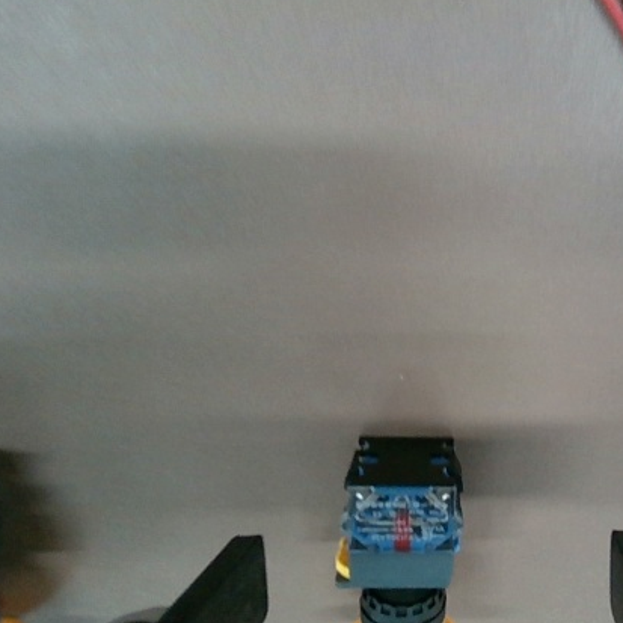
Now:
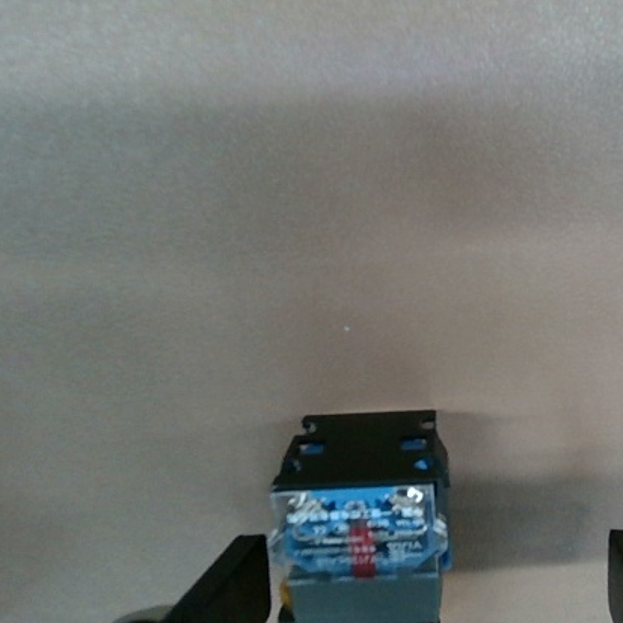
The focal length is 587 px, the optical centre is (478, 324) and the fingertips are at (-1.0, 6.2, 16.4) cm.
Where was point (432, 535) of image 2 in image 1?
[451, 522]
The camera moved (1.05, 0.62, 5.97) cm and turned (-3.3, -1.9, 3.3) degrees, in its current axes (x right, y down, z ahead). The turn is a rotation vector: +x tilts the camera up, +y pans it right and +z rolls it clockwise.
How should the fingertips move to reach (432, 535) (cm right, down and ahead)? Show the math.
In image 1: (451, 522)
Lens distortion: small
Corrected for the turn = (451, 522) rotated by (3.3, 1.9, -3.3) degrees = (481, 486)
Disparity in x = 481 - 432 = 49 px
Pixels from centre = 481 - 478 = 3 px
Depth = (focal length × move right - pixels from centre × move ahead) / disparity = (587 × 1.05 - 3 × 5.97) / 49 = (616.35 - 17.91) / 49 = 598.44 / 49 = 12.2 cm
Right of the camera = (x - centre x) × depth / focal length = (432 - 478) × 12.2 / 587 = -1.0 cm
Down from the camera = (y - centre y) × depth / focal length = (535 - 324) × 12.2 / 587 = 4.4 cm
Offset = (right, down, depth) - fingertips = (-1.0, 4.4, 12.2) - (-1.0, 6.2, 16.4) = (0.0, -1.8, -4.2) cm
Would closing now pinch that exact spot? no
